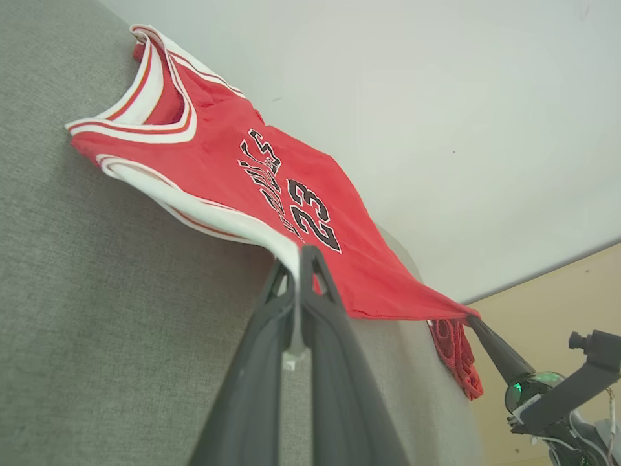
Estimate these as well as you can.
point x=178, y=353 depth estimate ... 19.6 cm.
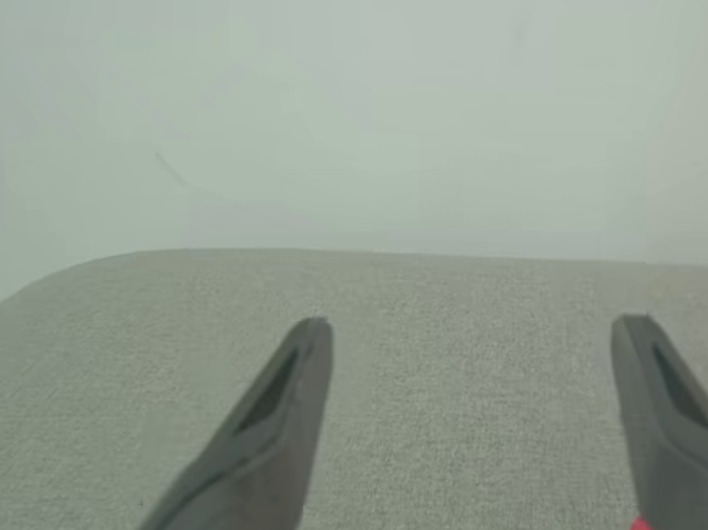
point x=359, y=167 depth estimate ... 63.9 cm.
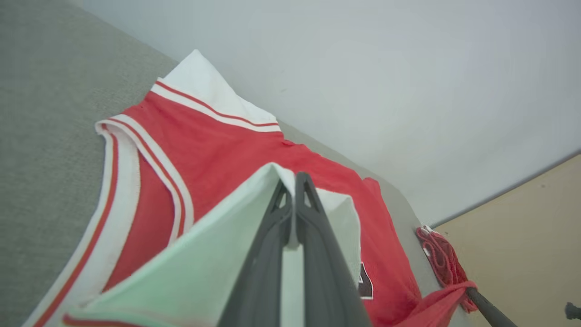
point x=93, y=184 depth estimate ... 15.1 cm.
